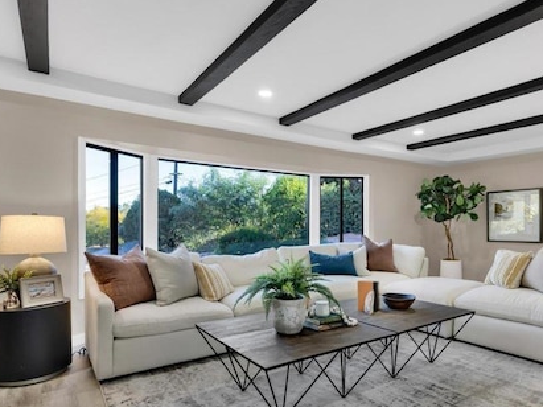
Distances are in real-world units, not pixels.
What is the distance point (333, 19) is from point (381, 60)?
0.71 m

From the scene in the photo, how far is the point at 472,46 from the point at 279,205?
3.38 metres

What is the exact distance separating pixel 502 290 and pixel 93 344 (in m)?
3.64

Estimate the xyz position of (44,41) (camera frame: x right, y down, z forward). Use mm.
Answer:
(-1473, -1056, 2760)

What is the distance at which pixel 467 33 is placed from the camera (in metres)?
2.34

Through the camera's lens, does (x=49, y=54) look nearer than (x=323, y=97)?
Yes

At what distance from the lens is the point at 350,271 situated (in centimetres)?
455

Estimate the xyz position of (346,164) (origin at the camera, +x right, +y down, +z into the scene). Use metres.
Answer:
(1.20, -0.59, 5.66)

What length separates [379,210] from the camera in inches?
232

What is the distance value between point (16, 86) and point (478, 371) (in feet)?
14.5

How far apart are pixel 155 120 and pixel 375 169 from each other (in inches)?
134

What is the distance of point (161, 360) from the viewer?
9.77 feet

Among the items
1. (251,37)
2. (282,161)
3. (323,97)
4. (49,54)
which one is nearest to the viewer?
(251,37)

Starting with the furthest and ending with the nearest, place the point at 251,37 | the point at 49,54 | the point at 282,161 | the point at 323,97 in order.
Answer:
the point at 282,161, the point at 323,97, the point at 49,54, the point at 251,37

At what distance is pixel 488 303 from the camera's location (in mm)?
3102

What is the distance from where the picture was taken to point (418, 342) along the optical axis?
3366 mm

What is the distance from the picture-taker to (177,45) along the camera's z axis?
2.86 m

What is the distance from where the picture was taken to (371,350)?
2.85 metres

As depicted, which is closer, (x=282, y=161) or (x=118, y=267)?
(x=118, y=267)

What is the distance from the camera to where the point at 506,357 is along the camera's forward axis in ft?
9.45

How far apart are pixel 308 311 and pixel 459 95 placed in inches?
102

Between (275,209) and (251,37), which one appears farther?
(275,209)

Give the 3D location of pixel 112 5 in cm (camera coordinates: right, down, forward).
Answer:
(-90, -115, 241)
